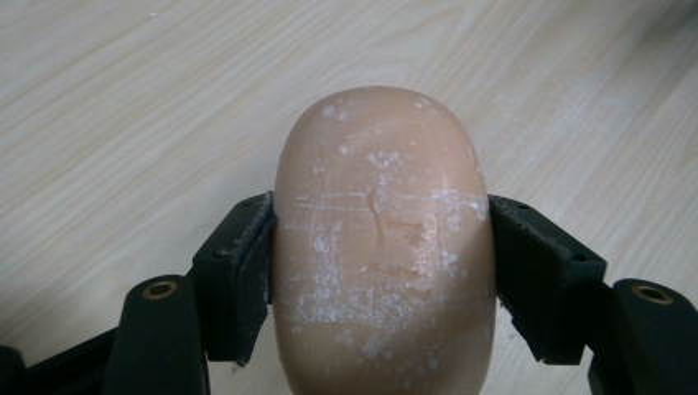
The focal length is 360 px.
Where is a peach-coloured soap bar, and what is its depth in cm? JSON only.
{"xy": [384, 260], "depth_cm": 7.2}
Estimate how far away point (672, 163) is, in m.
0.220
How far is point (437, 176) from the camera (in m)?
0.077
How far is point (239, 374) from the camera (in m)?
0.167
